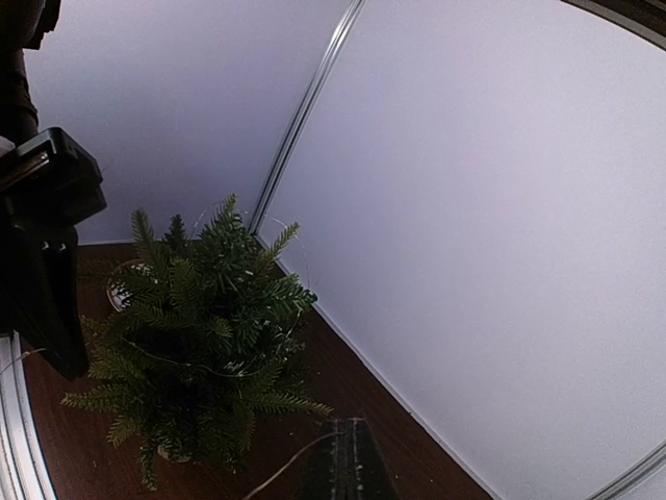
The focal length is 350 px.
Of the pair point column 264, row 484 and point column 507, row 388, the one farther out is point column 507, row 388.
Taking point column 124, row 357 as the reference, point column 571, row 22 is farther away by 184 millimeters.
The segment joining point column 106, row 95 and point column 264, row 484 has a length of 800 millimeters.
